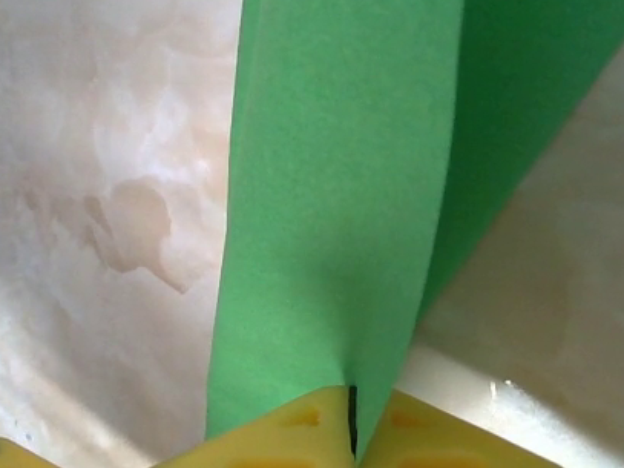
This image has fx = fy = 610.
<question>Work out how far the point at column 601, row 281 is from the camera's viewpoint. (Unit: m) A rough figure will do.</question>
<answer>0.09 m</answer>
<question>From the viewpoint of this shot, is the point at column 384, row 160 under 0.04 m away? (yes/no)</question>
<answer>No</answer>
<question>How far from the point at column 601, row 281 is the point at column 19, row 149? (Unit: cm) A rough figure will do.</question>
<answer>18 cm</answer>
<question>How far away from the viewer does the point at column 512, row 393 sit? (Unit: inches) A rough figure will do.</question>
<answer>4 in</answer>
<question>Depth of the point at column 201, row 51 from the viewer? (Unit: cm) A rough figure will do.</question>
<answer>13 cm</answer>
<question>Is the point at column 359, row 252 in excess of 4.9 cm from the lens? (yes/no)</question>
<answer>Yes</answer>
